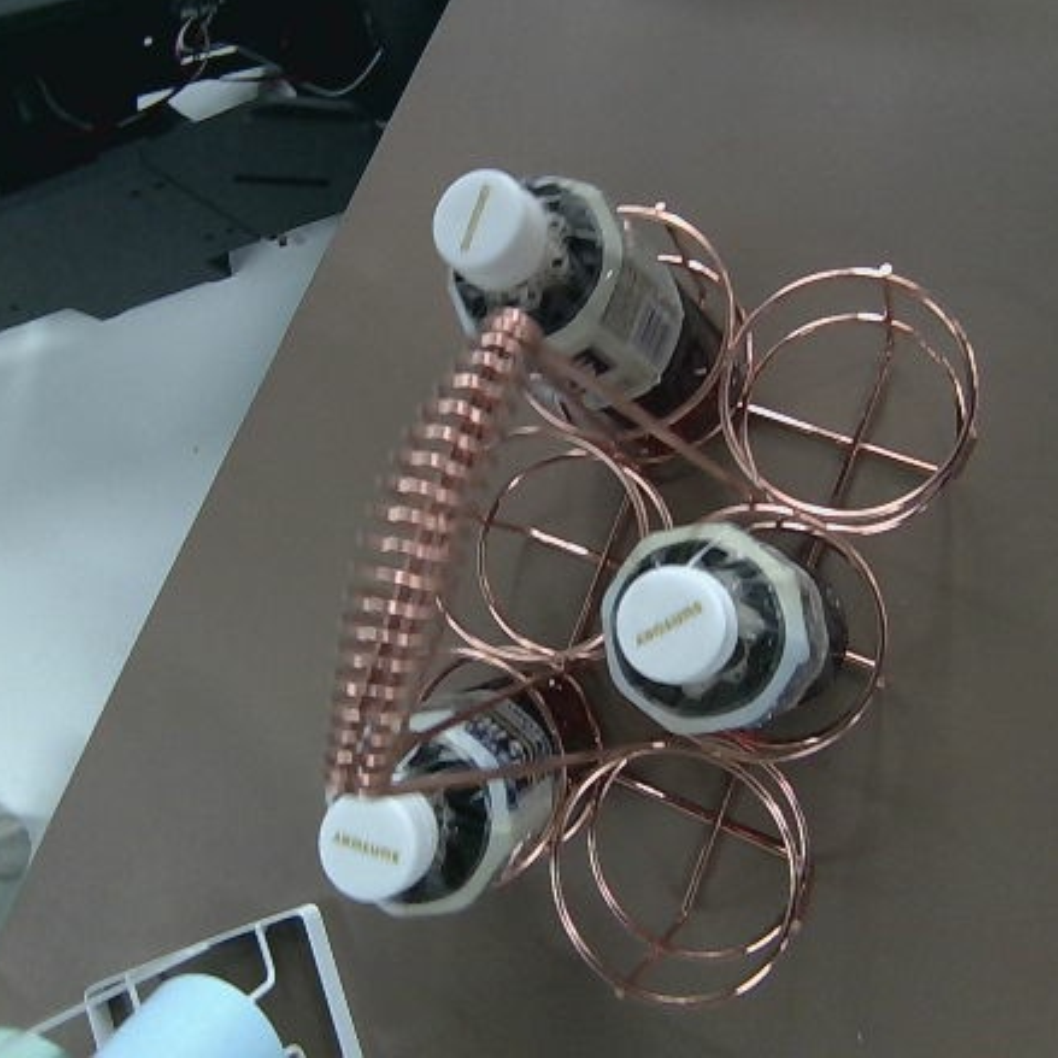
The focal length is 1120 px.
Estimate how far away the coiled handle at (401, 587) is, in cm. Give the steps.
True size ≈ 15.7 cm
Edges: (331, 796), (494, 317)
Apparent size = √((494 - 331)² + (796 - 317)²) = 506 px
Depth = focal length × true size / apparent size = 1120 × 15.7 / 506 = 34.8 cm
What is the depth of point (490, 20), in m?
0.58
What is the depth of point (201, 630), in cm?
58.1
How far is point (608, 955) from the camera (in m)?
0.50
